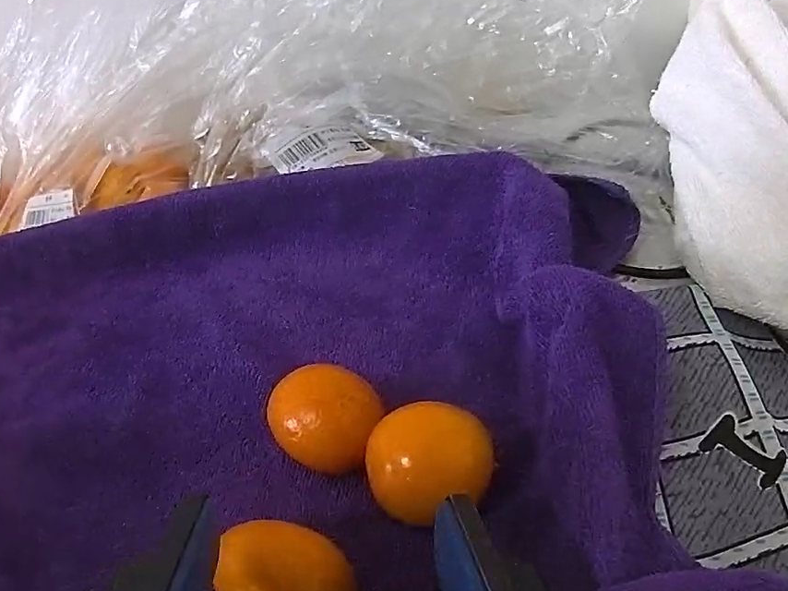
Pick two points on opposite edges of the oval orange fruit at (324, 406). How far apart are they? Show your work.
Physical span ~ 3.1 cm
Edge pixels: (300, 463), (342, 367)
Span in pixels = sqrt((342 - 300)**2 + (463 - 367)**2) = 105 px
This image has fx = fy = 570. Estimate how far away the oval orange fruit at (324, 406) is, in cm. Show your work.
Depth = focal length * physical span / span in pixels = 570 * 3.1 / 105 = 16.8 cm
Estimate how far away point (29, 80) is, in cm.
31.3
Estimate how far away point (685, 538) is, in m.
0.132
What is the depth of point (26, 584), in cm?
16.8
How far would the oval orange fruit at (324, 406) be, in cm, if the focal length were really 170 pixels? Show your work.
Depth = focal length * physical span / span in pixels = 170 * 3.1 / 105 = 5.0 cm
